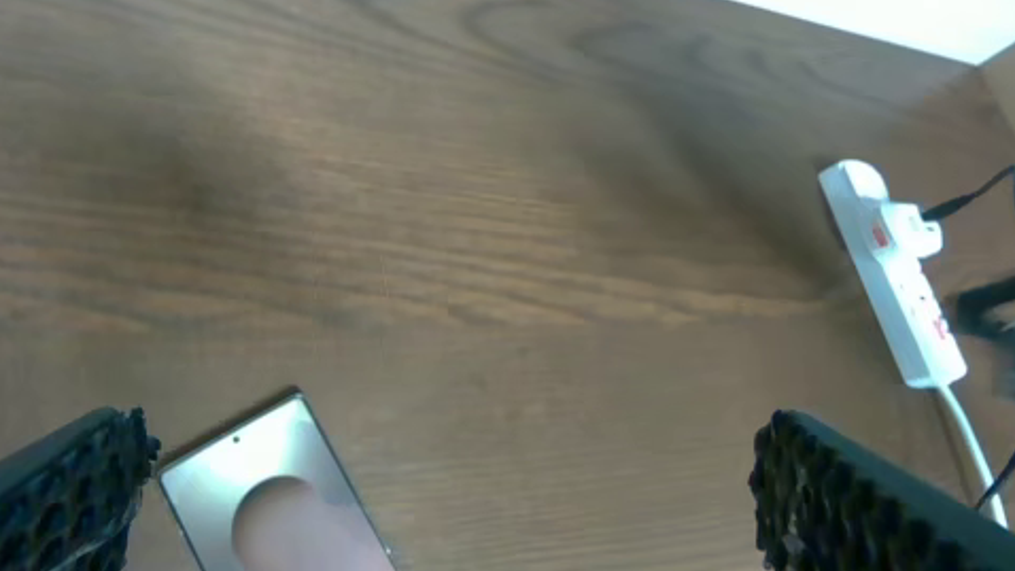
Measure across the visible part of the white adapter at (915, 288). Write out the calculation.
Physical size ~ 20.0 cm
Endpoints: (860, 162), (955, 381)
Size in the image = sqrt((955 - 860)**2 + (381 - 162)**2) = 239 px
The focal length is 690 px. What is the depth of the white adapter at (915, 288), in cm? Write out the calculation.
Distance from the camera = focal length * physical size / size in the image = 690 * 20.0 / 239 = 57.7 cm
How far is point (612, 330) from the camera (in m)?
0.467
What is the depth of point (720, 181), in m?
0.587
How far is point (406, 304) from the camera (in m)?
0.410
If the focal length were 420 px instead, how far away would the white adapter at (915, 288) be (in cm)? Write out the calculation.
Distance from the camera = focal length * physical size / size in the image = 420 * 20.0 / 239 = 35.1 cm
